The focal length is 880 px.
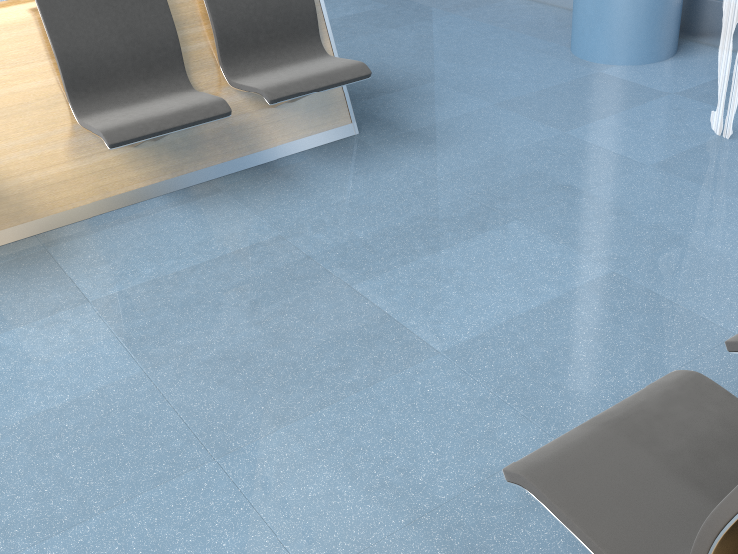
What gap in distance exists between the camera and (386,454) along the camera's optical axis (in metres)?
2.26

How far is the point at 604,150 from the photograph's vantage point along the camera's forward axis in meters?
3.81

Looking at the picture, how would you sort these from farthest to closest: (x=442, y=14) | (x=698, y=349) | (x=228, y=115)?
(x=442, y=14) → (x=228, y=115) → (x=698, y=349)

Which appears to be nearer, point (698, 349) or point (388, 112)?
point (698, 349)

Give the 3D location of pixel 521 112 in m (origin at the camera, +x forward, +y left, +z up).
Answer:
(4.25, -0.74, 0.79)

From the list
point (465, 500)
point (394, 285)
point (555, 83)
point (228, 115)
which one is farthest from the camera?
point (555, 83)

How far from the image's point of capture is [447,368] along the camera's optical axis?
2556mm

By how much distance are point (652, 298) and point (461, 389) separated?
0.76 metres

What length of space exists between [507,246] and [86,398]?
1.51 metres

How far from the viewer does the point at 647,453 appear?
5.34 feet

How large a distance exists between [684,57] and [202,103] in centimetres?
279

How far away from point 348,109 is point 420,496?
2.39 meters

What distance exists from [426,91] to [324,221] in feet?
4.89

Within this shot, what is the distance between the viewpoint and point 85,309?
297cm

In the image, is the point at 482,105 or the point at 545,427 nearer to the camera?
the point at 545,427

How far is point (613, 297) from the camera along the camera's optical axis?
281 centimetres

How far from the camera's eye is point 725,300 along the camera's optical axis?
9.04 ft

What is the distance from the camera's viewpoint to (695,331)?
8.61 feet

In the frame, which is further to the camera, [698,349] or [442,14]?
[442,14]

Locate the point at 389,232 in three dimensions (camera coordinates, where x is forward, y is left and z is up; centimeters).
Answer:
(330, -8, 17)

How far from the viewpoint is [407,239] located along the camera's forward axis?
3.24 metres

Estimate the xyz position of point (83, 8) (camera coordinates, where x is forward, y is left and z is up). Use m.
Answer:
(3.44, 1.10, 1.03)

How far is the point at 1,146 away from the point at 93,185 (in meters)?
0.37
